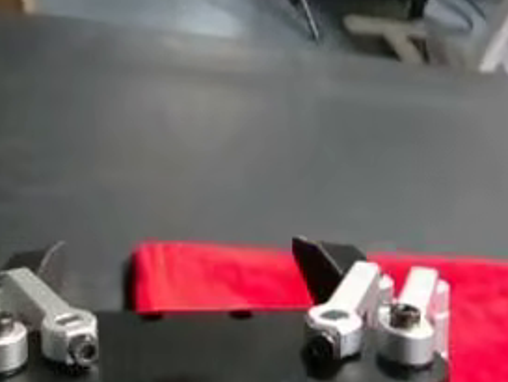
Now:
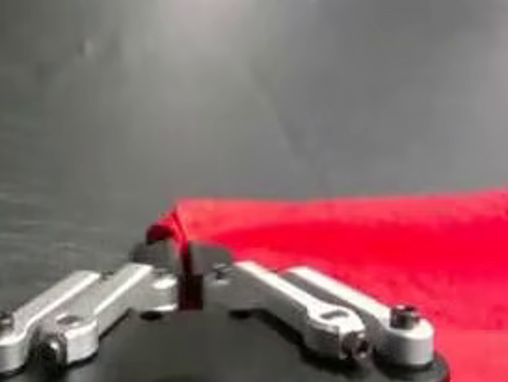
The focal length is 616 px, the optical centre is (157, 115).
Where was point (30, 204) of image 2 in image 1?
out of view
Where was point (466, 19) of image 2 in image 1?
out of view
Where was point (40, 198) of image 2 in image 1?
out of view
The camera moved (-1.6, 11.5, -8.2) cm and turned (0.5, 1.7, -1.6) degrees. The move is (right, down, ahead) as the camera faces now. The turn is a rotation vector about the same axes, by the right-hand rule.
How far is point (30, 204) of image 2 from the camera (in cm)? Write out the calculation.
Match in image 1: out of view, so can't triangulate
Depth by eye ~ 24.4 cm
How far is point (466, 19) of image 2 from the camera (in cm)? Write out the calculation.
Match in image 1: out of view, so can't triangulate
Depth by eye ~ 49.7 cm
